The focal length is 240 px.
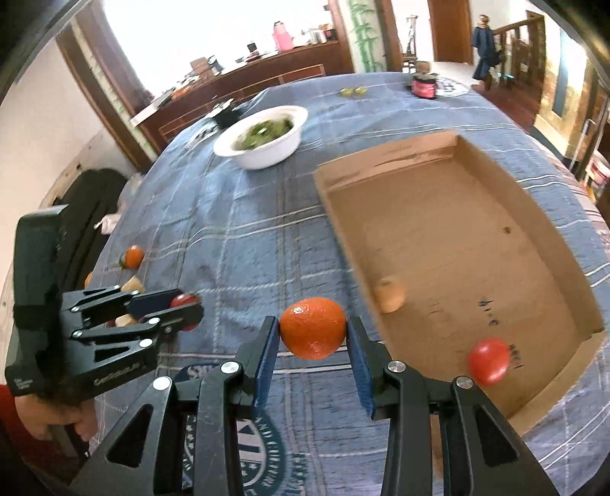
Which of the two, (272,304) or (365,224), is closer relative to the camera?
(272,304)

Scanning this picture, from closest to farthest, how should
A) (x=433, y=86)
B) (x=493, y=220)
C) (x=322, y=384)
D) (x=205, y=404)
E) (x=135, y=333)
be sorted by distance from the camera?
1. (x=205, y=404)
2. (x=135, y=333)
3. (x=322, y=384)
4. (x=493, y=220)
5. (x=433, y=86)

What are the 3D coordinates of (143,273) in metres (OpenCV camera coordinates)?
(-0.249, 0.016, 0.287)

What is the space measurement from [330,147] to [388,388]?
0.336 meters

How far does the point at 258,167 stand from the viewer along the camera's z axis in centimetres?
32.6

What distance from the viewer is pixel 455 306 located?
0.545ft

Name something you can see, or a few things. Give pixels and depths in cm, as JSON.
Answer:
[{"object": "round orange tangerine", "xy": [313, 333], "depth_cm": 11.1}, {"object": "shallow brown cardboard tray", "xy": [450, 244], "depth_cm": 19.6}]

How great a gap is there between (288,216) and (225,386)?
0.726 ft

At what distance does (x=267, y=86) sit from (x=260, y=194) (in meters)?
0.961

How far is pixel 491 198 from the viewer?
21.0 cm

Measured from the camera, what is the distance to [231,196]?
1.035 feet

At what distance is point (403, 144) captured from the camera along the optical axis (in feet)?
0.789

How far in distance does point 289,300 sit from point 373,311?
8.5 centimetres

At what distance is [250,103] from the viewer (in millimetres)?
511

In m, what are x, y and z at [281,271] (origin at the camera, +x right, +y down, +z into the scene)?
(-0.029, 0.009, 0.229)

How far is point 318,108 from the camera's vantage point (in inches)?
16.47

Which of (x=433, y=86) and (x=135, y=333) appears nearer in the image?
(x=135, y=333)

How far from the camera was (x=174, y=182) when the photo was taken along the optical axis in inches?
15.82
